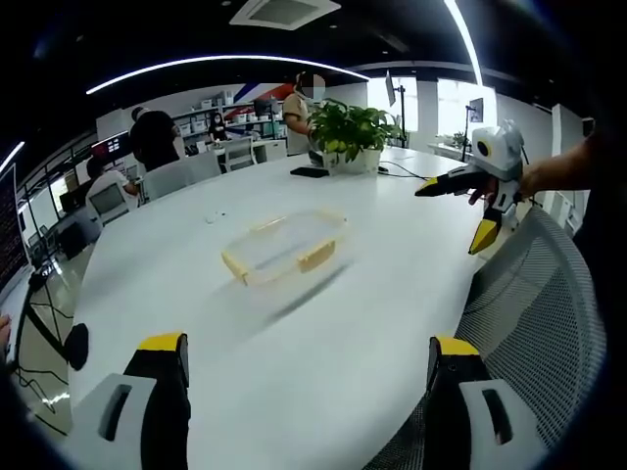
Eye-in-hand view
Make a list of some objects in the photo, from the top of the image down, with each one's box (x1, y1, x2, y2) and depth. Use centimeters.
- computer monitor: [385, 70, 396, 107]; 157.2 cm
- green potted plant: [309, 99, 401, 172]; 73.1 cm
- gray office chair: [221, 137, 257, 172]; 293.0 cm
- gray office chair: [183, 150, 221, 183]; 101.4 cm
- gray office chair: [143, 159, 195, 201]; 89.8 cm
- black smartphone: [290, 166, 329, 178]; 85.1 cm

